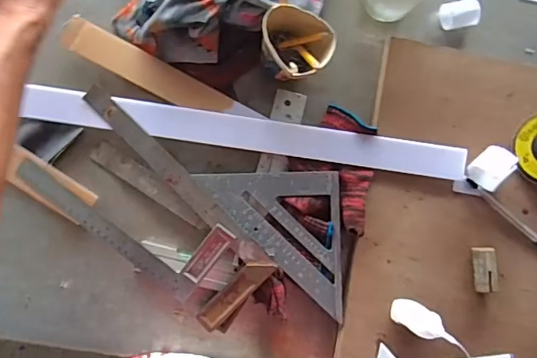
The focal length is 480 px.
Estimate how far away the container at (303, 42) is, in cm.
56.0
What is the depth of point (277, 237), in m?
0.557
